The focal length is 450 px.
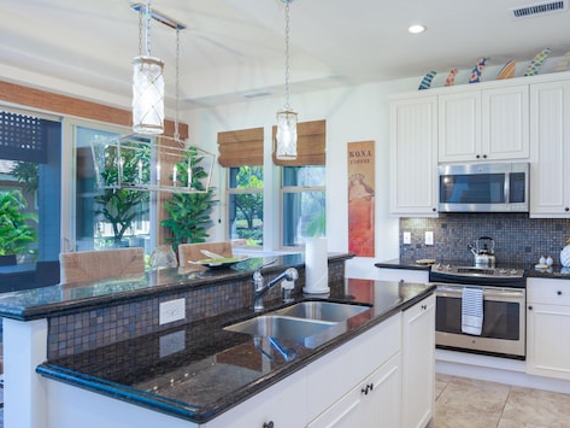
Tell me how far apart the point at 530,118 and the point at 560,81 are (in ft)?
1.15

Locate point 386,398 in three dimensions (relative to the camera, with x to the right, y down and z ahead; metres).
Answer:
(0.48, 0.88, 2.10)

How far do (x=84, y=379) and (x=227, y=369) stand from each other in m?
0.40

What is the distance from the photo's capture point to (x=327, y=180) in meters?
4.91

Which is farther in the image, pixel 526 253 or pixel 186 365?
pixel 526 253

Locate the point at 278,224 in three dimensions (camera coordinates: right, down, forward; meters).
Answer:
(-0.06, 0.13, 5.34)

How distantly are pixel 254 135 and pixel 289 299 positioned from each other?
339 centimetres

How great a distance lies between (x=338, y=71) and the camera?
4.23m

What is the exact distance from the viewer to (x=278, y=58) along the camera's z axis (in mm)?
4721

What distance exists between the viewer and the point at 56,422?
144 centimetres

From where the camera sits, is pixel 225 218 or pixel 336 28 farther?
pixel 225 218

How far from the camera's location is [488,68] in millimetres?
3941

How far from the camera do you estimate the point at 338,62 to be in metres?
3.93

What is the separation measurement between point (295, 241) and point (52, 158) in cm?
269

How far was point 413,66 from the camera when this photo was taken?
159 inches

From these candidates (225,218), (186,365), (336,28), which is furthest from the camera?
(225,218)

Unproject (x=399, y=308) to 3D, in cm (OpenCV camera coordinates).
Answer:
(58, 47, 222)

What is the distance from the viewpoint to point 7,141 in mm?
4388

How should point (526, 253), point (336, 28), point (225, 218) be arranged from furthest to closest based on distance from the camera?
point (225, 218) > point (526, 253) > point (336, 28)

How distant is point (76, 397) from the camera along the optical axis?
1.39 m

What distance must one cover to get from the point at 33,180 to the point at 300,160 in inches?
106

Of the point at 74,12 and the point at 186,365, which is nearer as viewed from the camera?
the point at 186,365

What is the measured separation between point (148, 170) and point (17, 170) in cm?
236
